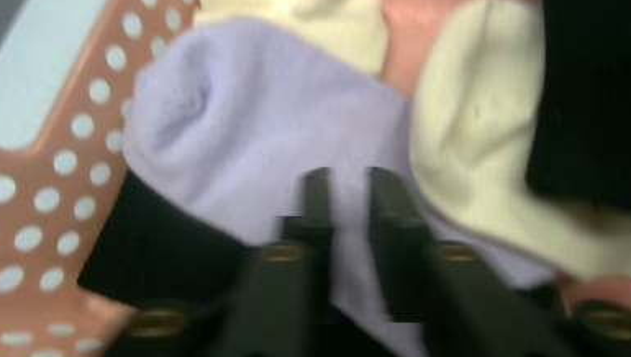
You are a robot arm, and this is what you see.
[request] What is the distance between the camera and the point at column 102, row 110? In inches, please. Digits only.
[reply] 5.5
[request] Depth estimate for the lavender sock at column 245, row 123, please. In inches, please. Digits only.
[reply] 5.0
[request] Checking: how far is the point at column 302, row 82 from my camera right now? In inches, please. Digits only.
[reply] 5.0
